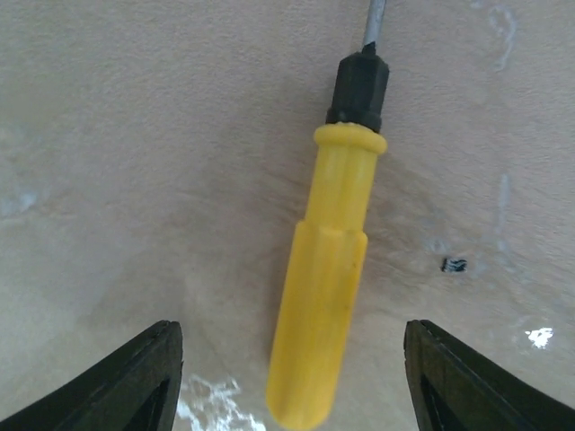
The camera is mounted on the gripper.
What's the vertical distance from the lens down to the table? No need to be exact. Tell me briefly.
The camera is 4 inches above the table.
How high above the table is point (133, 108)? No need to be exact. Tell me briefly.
Relative to the table, the height of point (133, 108) is 0 inches.
